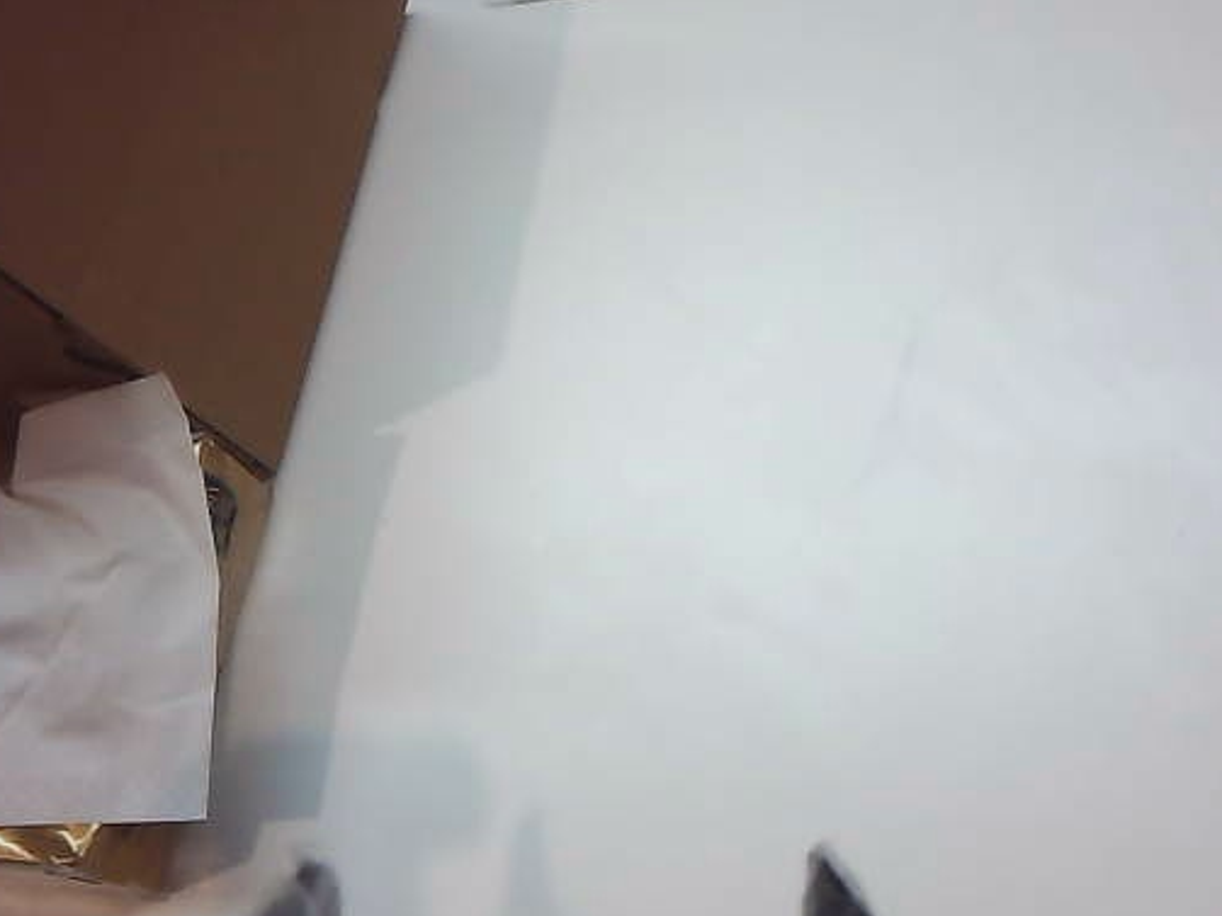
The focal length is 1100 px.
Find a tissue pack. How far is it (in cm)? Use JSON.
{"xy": [59, 635], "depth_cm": 32.1}
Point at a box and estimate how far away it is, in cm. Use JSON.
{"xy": [129, 125], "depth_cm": 33.1}
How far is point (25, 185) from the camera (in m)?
0.295
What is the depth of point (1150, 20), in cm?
41.5
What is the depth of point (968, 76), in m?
0.422
